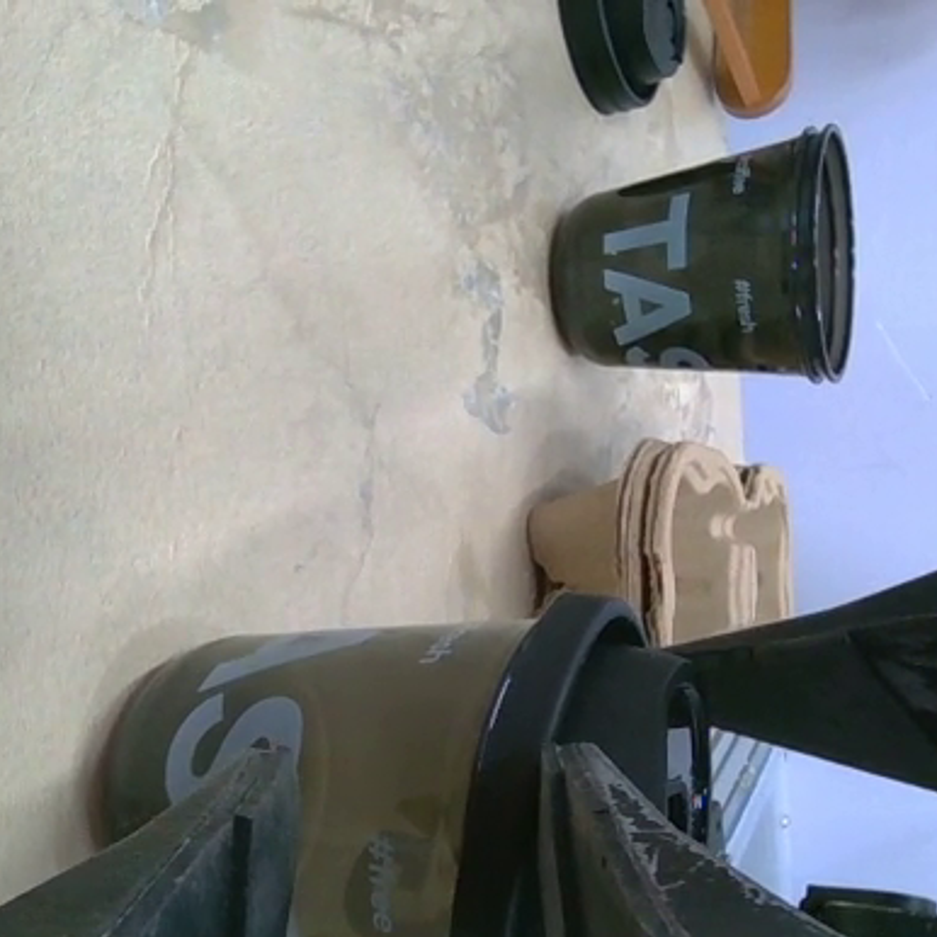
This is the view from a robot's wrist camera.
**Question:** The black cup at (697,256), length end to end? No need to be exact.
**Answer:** 11 centimeters

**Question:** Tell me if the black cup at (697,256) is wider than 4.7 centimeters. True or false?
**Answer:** True

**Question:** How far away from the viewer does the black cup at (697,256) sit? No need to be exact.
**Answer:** 35 centimeters

